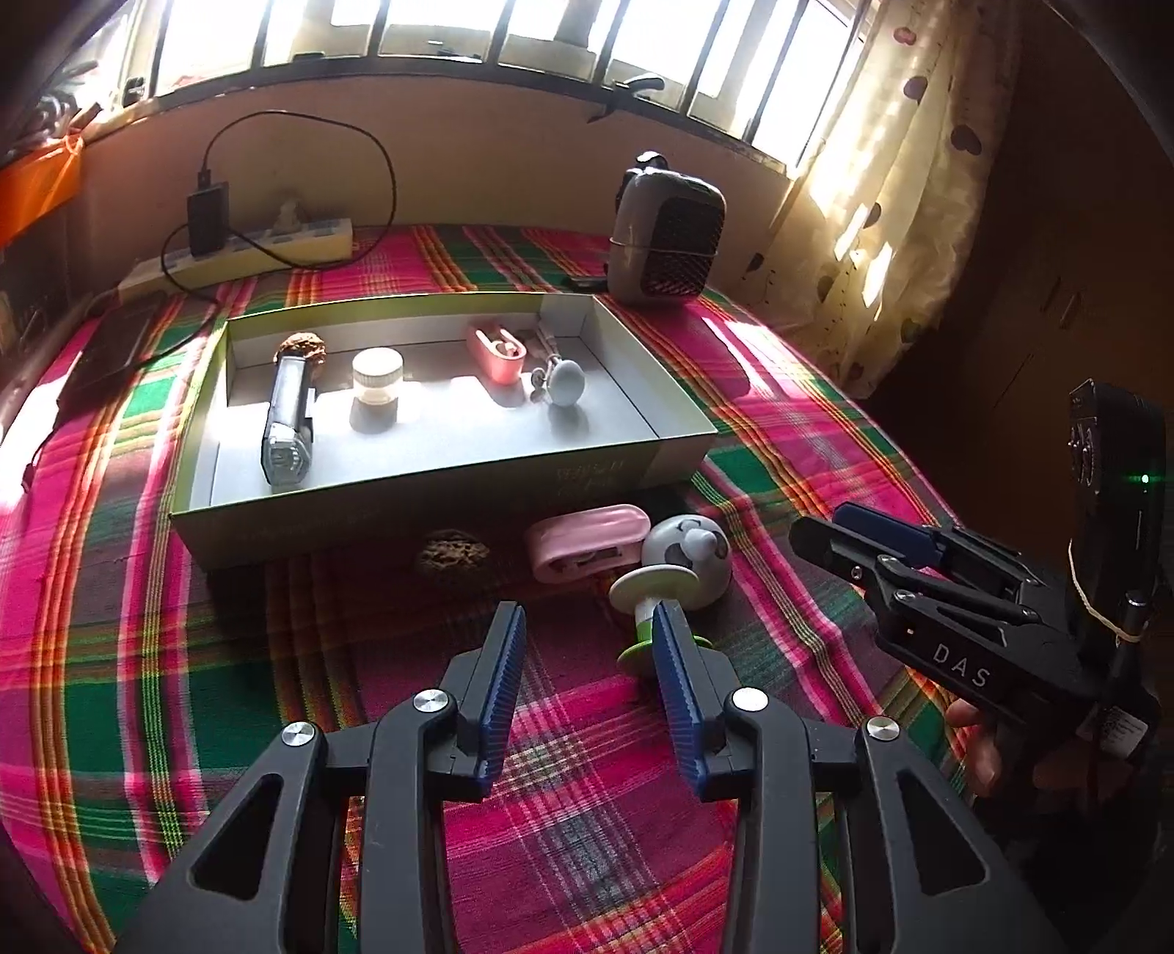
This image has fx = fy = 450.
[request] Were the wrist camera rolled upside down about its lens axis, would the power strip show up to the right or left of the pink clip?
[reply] right
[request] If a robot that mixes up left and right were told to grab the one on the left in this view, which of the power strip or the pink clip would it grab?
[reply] the pink clip
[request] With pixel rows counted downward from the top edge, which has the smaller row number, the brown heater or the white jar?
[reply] the brown heater
